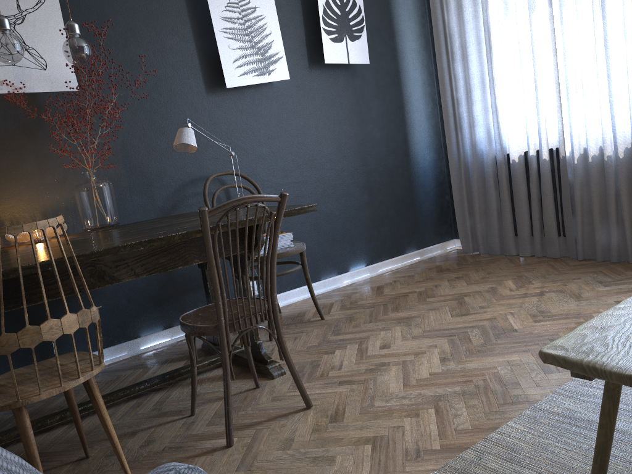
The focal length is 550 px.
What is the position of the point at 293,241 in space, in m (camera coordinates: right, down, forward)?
(-0.15, -0.03, 3.67)

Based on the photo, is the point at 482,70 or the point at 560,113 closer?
the point at 560,113

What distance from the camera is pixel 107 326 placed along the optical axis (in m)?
2.96

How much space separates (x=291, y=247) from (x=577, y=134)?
6.36 feet

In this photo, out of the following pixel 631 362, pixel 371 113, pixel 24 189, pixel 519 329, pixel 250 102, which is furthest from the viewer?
pixel 371 113

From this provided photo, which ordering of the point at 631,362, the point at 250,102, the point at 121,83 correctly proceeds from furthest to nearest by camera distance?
the point at 250,102
the point at 121,83
the point at 631,362

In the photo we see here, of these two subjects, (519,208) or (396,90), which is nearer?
(519,208)

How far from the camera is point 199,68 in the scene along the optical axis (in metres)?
3.23

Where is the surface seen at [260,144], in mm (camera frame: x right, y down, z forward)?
(-353, -645, 3495)

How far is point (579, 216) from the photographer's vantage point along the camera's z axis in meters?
3.50

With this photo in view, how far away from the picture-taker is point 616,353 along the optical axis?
0.80 meters

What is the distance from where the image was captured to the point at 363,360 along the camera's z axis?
2425mm

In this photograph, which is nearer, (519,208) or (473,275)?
(473,275)

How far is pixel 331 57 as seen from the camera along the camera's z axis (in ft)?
12.0

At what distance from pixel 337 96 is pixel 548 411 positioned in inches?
106

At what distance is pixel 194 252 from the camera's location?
2181 millimetres

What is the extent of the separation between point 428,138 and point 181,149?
2371 millimetres

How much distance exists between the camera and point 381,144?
412 cm

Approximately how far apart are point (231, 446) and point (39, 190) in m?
1.72

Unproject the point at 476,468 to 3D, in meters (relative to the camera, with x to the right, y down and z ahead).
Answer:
(0.44, 0.61, 1.49)

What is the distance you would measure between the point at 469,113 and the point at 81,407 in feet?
10.5

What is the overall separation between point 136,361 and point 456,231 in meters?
2.82

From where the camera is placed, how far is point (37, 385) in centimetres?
160
